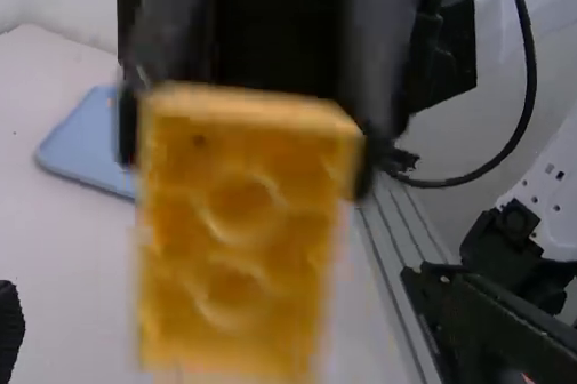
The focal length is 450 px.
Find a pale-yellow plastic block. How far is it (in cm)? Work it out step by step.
Pixel: (250, 248)
Edge pixels: (141, 231), (332, 249)
Apparent size = sqrt((332 - 141)^2 + (249 - 231)^2) = 192 px
Real size ≈ 2.9 cm
Distance = focal length * real size / apparent size = 450 * 2.9 / 192 = 6.8 cm
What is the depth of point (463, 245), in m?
0.45
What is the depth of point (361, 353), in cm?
47.2
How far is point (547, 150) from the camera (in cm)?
39.2
